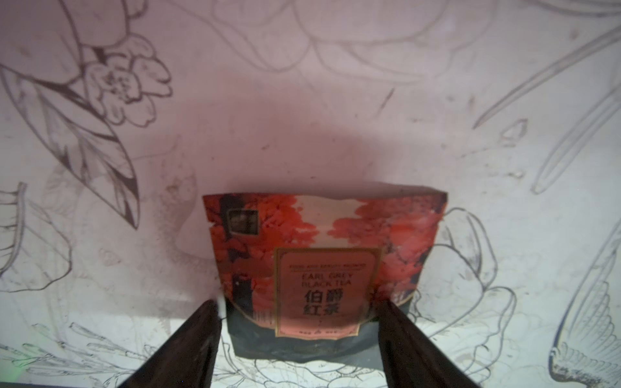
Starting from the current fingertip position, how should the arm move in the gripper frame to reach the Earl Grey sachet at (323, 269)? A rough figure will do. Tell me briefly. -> Move 1 centimeter to the right, 3 centimeters up and 0 centimeters back.
